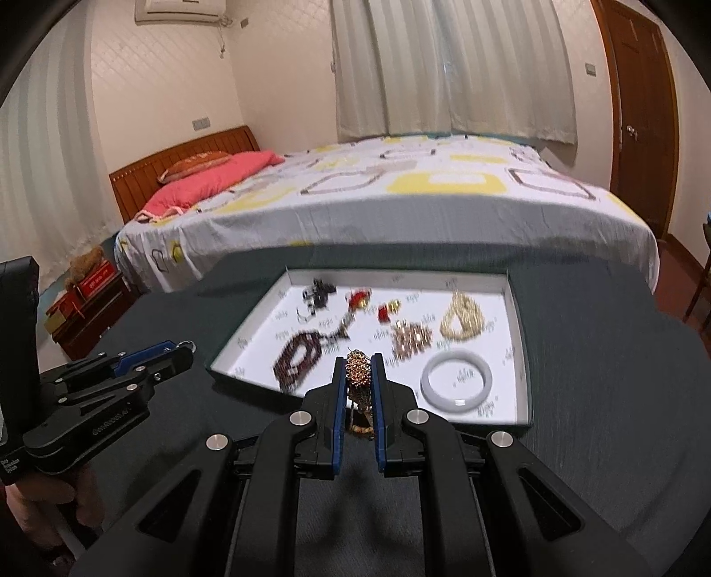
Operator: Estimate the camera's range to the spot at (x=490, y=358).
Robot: The depth is 25.3 centimetres.
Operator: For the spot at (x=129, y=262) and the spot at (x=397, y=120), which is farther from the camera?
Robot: The spot at (x=397, y=120), it's more distant.
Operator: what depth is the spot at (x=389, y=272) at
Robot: 36.4 centimetres from the camera.
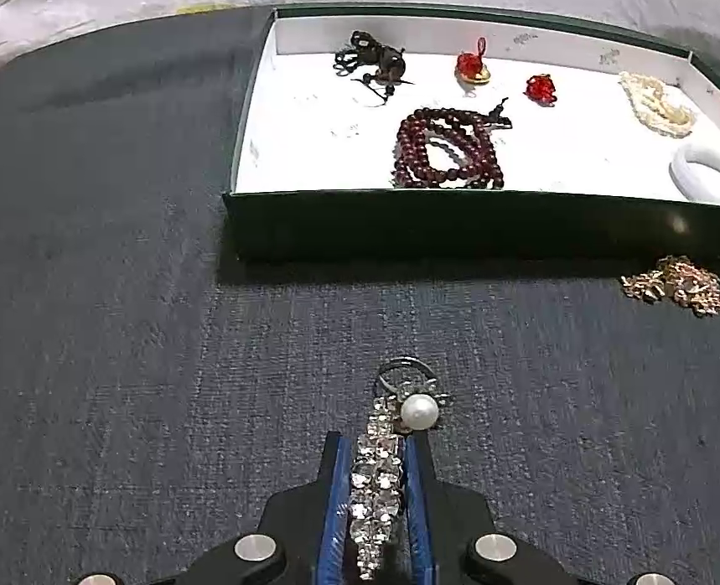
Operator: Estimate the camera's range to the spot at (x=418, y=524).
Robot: The depth is 8.3 centimetres.
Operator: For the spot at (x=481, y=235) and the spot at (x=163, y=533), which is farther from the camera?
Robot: The spot at (x=481, y=235), it's more distant.
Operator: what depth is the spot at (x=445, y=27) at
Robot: 31.8 centimetres from the camera.
